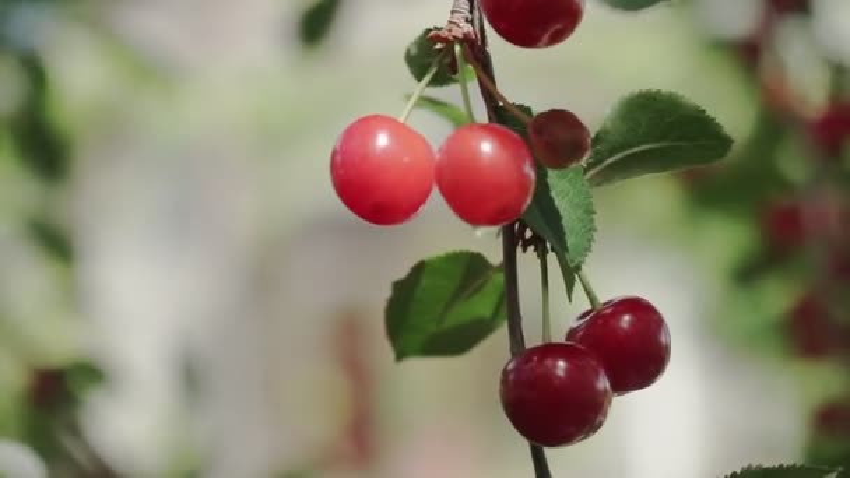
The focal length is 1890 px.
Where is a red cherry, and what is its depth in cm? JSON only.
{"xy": [555, 394], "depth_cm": 33.1}
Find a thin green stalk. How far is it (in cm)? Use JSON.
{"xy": [545, 294], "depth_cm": 36.5}
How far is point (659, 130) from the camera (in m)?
0.365
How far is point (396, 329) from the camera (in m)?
0.393
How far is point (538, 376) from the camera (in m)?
0.334
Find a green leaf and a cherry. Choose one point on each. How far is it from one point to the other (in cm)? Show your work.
Green leaf: pixel (653, 139), depth ≈ 36.6 cm
Cherry: pixel (382, 169), depth ≈ 33.2 cm
Gap in the image plane ≈ 5.2 cm
Depth gap = 36.6 - 33.2 = 3.4 cm
Distance = sqrt(gap in the image plane^2 + depth gap^2) = sqrt(5.2^2 + 3.4^2) = 6.2 cm
